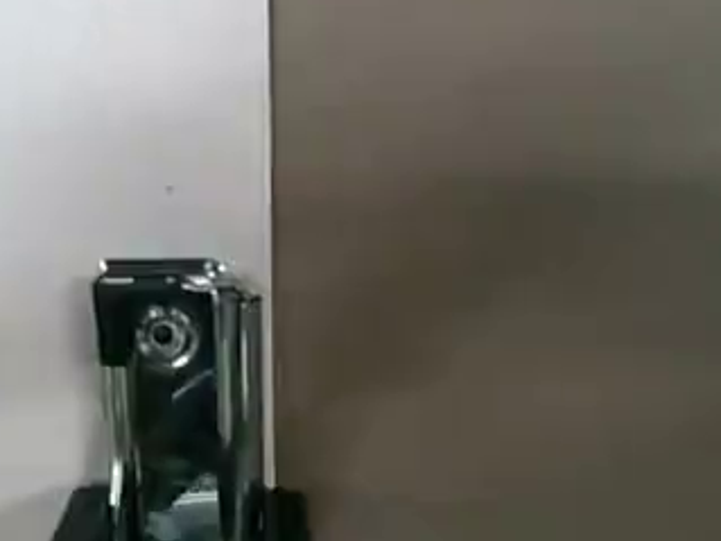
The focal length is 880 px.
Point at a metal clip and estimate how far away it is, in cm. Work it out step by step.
Location: (177, 320)
Opposite edges: (115, 522), (257, 515)
Size in the image = sqrt((257 - 115)^2 + (522 - 515)^2) = 142 px
Actual size ≈ 2.3 cm
Distance = focal length * actual size / size in the image = 880 * 2.3 / 142 = 14.3 cm
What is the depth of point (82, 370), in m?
0.154
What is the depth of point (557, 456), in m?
0.156
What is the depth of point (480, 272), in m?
0.152
